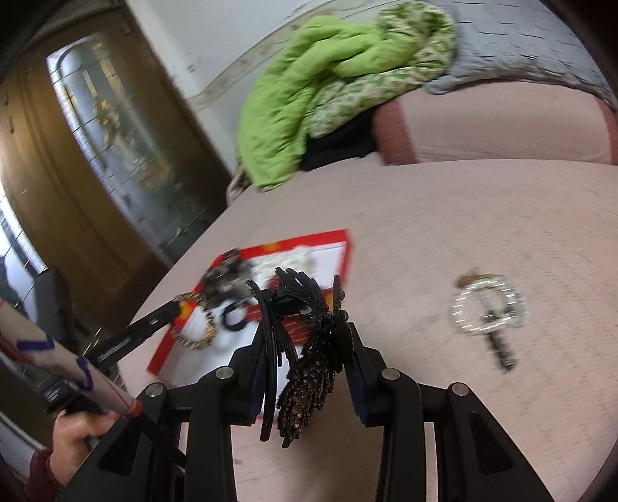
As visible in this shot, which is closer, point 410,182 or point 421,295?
point 421,295

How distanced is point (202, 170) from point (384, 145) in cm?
91.6

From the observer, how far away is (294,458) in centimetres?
15.4

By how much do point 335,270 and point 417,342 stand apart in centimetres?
15.3

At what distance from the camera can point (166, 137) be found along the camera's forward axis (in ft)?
2.89

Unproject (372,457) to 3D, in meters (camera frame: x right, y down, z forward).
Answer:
(0.052, 0.148, 0.132)

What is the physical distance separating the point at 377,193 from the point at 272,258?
0.26 meters

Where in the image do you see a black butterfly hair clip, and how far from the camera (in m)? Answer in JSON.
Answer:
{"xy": [317, 340], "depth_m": 0.097}

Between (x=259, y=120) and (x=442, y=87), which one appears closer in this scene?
(x=442, y=87)

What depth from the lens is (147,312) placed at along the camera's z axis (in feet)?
1.65

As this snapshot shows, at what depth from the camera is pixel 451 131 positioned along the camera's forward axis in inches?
16.08

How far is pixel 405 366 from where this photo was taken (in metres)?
0.18

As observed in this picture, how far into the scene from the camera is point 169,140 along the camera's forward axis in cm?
89.9

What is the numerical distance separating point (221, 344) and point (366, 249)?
0.24 m

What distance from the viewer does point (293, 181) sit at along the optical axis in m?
0.67

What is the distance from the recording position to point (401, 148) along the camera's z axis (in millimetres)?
512

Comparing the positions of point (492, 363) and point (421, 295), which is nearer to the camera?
point (492, 363)

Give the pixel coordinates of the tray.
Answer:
(344, 247)

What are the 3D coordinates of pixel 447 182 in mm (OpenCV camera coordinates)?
(269, -157, 369)

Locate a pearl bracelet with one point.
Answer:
(489, 305)

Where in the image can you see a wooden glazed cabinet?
[89,135]
